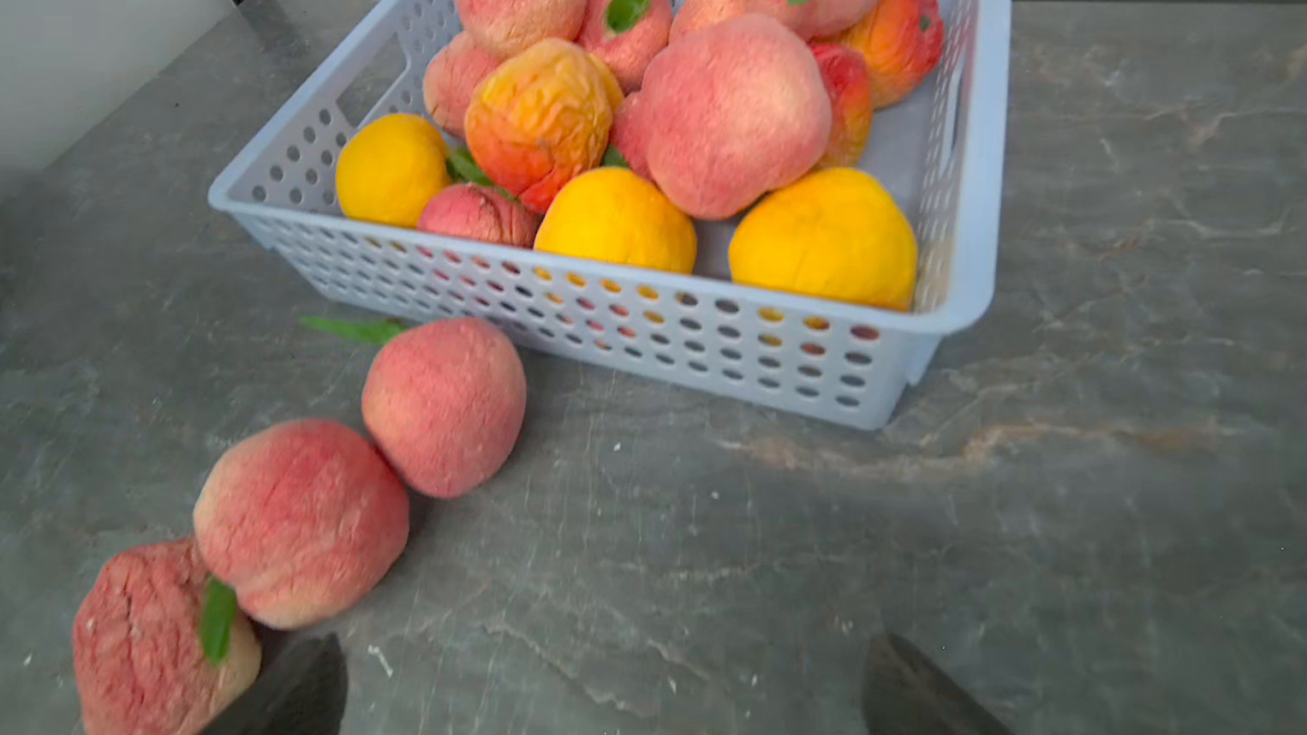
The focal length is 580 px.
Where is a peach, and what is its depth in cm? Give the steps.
Location: (303, 504)
Edges: (239, 442), (362, 595)
Apparent span = sqrt((362 - 239)^2 + (595 - 442)^2) = 196 px
True span ≈ 7.0 cm
Distance = focal length * true span / apparent span = 580 * 7.0 / 196 = 20.7 cm
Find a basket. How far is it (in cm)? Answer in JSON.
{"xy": [817, 357], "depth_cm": 20.3}
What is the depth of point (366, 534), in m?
0.214
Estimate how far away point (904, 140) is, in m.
0.309
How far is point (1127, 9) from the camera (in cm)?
33.3
